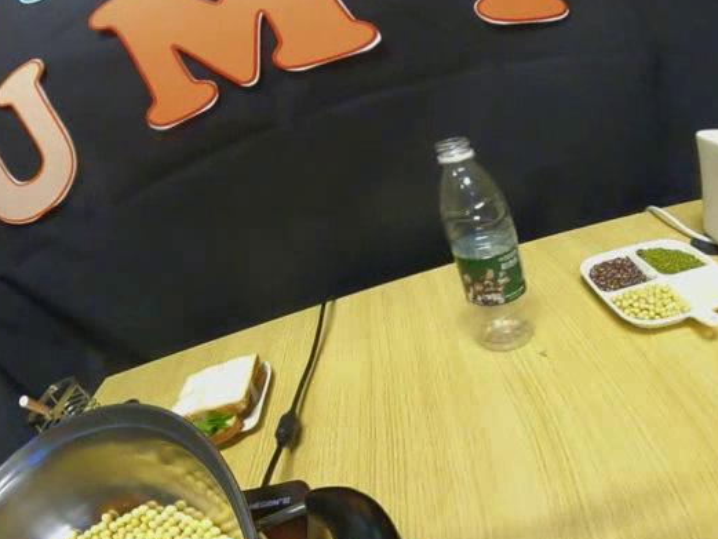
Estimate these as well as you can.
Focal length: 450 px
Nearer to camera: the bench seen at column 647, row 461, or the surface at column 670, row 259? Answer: The bench seen at column 647, row 461
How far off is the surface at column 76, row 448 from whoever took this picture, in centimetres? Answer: 18.0 centimetres
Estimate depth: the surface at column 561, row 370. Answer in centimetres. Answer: 35.5 centimetres
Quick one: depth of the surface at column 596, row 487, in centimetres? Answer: 23.3 centimetres
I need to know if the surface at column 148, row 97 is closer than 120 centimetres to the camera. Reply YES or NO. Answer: YES
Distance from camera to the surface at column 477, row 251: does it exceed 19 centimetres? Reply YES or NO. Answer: YES
